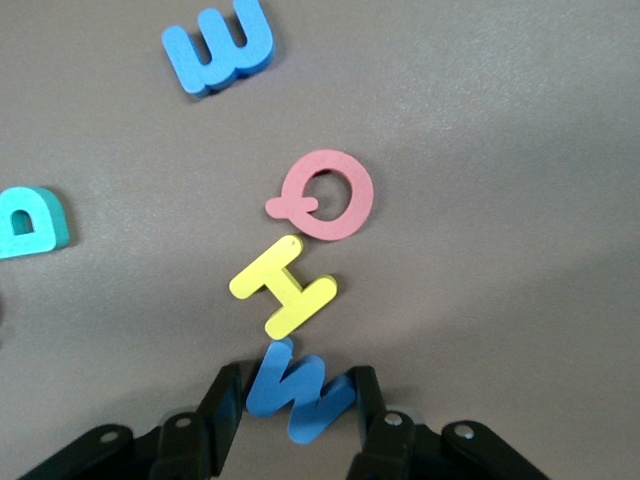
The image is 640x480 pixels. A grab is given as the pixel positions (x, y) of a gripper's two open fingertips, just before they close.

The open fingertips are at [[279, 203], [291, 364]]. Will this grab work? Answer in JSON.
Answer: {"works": false, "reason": "too_narrow"}

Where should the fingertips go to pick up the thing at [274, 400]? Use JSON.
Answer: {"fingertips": [[204, 280], [368, 291]]}

